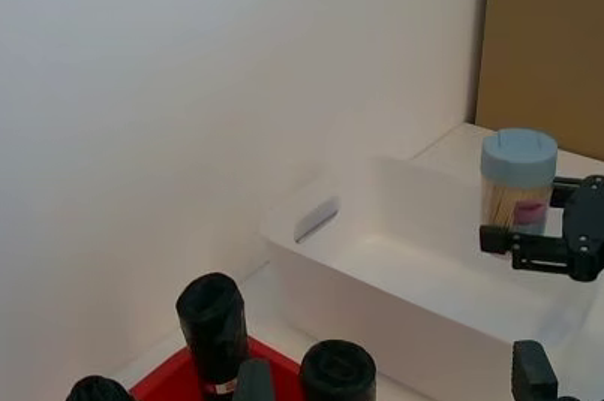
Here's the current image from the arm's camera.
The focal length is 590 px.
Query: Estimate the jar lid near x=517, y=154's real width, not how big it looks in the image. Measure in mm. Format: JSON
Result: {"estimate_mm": 49}
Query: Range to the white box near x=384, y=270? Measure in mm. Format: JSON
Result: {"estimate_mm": 678}
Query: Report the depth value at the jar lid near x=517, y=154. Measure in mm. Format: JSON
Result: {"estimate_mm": 390}
